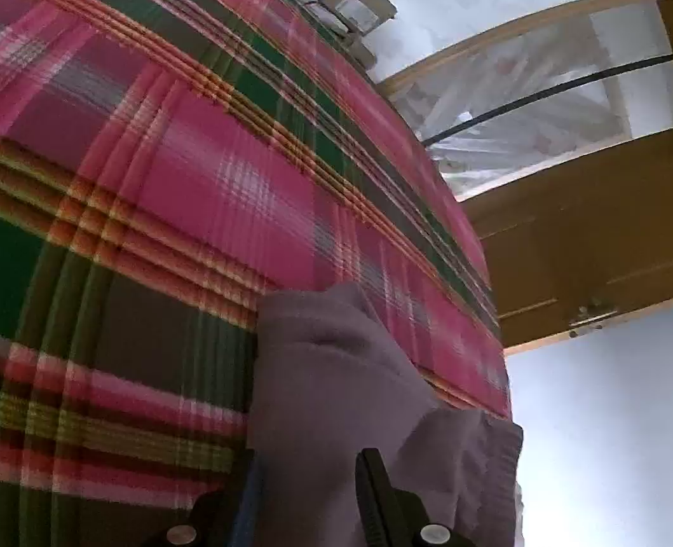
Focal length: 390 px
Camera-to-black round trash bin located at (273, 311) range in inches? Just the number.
not in the image

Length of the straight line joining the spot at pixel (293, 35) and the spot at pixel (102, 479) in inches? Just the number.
16.6

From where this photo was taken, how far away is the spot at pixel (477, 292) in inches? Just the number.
22.5

